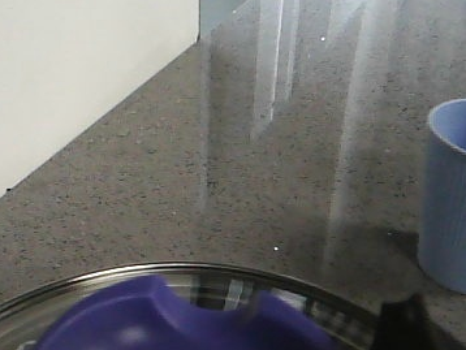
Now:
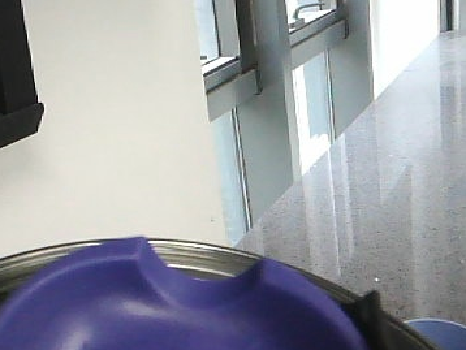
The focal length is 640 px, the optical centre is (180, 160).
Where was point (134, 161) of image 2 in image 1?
out of view
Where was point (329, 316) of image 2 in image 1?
on the gripper
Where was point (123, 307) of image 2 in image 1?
moved
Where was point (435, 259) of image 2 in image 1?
[438, 65]
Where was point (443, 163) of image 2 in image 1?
out of view
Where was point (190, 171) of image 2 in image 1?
out of view
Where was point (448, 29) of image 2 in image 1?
out of view
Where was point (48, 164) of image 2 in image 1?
out of view
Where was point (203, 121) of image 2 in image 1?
out of view
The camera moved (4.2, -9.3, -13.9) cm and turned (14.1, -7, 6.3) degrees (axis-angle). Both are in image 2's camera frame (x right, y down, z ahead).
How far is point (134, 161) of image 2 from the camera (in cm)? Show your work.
In image 1: out of view, so can't triangulate
Depth ≈ 71.3 cm
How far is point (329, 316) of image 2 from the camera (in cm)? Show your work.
In image 1: it moves with the camera, so can't triangulate
Depth ≈ 9.5 cm
